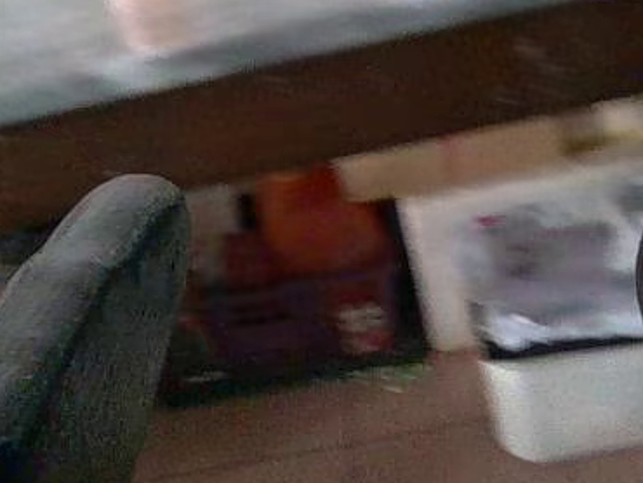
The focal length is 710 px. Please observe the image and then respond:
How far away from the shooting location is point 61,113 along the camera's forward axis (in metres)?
0.35

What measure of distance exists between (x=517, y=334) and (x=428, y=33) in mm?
505

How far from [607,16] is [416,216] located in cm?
60.3

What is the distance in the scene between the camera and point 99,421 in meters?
0.07

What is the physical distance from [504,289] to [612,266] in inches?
4.90

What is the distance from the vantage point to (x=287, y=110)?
1.163ft

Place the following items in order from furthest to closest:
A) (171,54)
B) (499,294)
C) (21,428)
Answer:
(499,294) → (171,54) → (21,428)

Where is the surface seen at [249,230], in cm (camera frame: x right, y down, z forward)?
(-10.3, -1.9, 102.4)

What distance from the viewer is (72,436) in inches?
2.66

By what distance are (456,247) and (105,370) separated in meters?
0.84

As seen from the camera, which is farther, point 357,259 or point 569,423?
point 357,259

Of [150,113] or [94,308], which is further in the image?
[150,113]

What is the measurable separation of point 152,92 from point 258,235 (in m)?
0.68

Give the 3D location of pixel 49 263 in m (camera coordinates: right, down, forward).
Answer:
(-0.028, 0.002, 0.076)

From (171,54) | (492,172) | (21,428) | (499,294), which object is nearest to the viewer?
(21,428)

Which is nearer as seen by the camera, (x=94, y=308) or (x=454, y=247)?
(x=94, y=308)

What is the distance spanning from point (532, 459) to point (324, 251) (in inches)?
15.38

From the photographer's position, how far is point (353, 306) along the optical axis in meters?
1.03

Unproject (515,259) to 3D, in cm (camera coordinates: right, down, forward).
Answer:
(23.2, 2.1, 83.2)

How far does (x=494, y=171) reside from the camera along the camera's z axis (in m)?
0.92

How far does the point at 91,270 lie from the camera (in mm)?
74

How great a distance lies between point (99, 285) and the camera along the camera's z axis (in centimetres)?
7.3

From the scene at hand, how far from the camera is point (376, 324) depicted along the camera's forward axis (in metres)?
1.06
